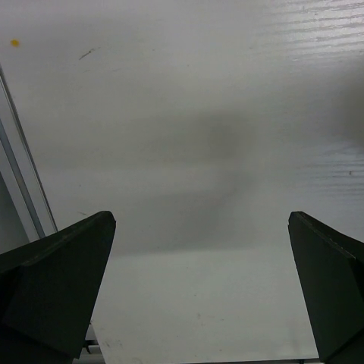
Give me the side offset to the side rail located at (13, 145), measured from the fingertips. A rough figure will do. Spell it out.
Twelve centimetres to the left.

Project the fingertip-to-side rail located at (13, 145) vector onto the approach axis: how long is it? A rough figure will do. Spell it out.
Six centimetres.

